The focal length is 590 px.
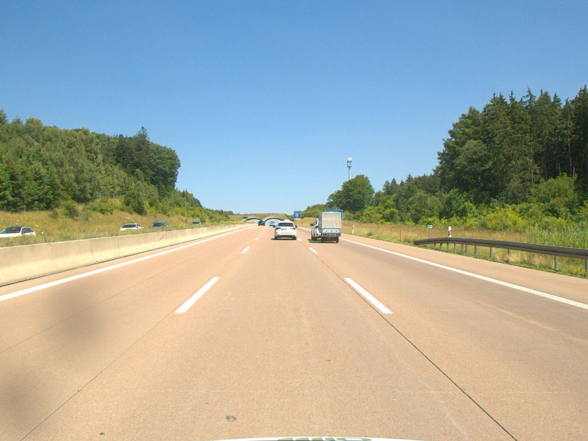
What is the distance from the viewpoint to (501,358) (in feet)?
21.8

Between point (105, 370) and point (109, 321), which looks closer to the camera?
point (105, 370)

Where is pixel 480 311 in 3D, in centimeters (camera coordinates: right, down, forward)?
(317, 147, 1006)

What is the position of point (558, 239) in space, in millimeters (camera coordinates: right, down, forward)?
(10353, 696, 23219)

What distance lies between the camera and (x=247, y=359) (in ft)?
21.1

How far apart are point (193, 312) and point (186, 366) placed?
357 cm

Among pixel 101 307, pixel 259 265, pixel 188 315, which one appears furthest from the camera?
pixel 259 265

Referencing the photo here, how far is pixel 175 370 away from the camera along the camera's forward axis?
5966 millimetres

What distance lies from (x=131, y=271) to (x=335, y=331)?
10.5 m

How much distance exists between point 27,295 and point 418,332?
7.75 meters

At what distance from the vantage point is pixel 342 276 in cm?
1595

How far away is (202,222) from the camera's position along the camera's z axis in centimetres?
5715

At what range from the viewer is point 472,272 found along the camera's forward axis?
17.5 m

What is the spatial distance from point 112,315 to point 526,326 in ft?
20.5

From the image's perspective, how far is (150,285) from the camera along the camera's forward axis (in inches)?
531

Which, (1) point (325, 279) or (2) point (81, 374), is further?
(1) point (325, 279)

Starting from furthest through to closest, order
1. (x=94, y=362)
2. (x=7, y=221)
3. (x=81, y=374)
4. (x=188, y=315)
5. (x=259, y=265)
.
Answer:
(x=7, y=221), (x=259, y=265), (x=188, y=315), (x=94, y=362), (x=81, y=374)

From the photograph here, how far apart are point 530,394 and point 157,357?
382 centimetres

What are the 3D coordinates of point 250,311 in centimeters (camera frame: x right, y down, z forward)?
(-72, 145, 996)

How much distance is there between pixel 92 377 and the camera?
5.73m

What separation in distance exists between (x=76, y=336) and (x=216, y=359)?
2292 millimetres

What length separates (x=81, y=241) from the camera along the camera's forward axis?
19.3 meters

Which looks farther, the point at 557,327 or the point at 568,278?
the point at 568,278
